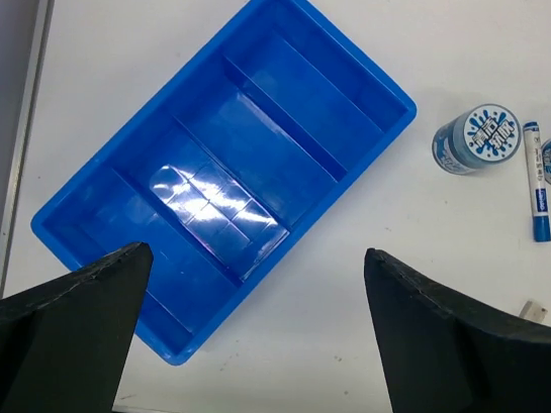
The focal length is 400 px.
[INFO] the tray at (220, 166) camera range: 0.457 m
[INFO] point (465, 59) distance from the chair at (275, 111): not in the image
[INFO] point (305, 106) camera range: 0.469 m
